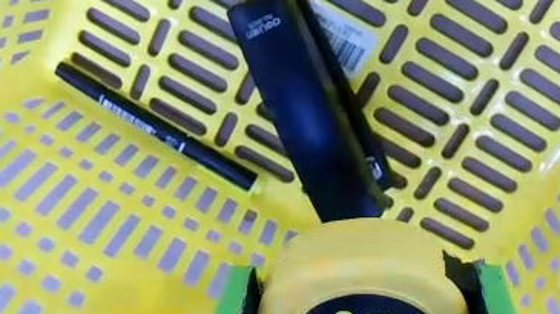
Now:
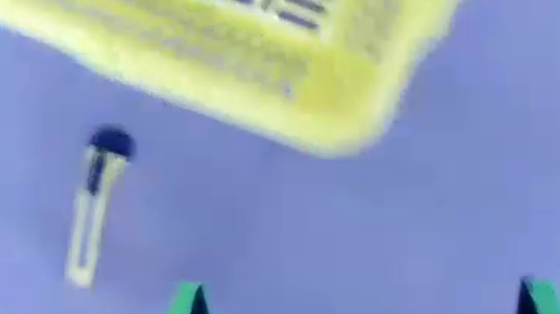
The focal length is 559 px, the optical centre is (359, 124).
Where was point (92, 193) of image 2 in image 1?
out of view
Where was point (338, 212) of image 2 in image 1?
out of view
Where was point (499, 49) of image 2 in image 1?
out of view
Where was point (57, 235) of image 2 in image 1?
out of view
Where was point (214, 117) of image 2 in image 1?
out of view
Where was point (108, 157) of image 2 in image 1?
out of view
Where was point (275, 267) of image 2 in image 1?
out of view
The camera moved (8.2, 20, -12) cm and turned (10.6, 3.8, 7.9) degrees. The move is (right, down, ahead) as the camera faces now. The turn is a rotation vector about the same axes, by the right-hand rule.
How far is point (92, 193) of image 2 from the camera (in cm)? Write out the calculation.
In image 1: out of view, so can't triangulate
Depth by eye: about 42.2 cm
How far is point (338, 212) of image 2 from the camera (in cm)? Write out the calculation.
In image 1: out of view, so can't triangulate
Depth by eye: about 44.3 cm
